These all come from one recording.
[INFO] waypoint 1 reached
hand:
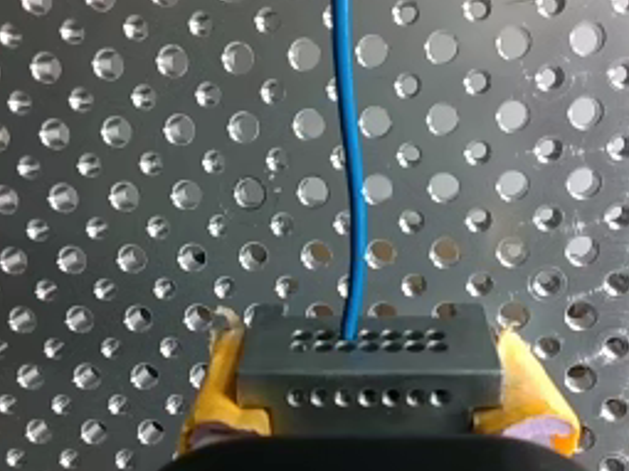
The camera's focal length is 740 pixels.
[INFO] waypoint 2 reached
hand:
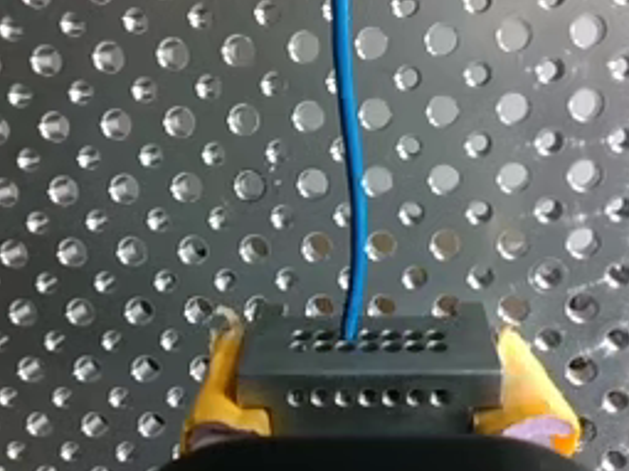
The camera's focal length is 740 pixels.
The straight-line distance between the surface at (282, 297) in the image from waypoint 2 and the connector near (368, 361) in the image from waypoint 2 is 4.7 inches.
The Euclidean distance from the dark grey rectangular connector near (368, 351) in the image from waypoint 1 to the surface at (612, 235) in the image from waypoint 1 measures 4.8 inches.
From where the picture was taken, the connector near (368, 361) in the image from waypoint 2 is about 4.6 inches away.
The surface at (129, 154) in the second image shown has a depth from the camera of 9.3 inches.
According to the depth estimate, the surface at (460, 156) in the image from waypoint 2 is 8.6 inches from the camera.
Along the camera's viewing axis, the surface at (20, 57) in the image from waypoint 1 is 9.3 inches out.
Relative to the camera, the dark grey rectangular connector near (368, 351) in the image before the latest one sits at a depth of 4.9 inches.
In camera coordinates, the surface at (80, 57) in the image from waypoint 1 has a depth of 9.1 inches.
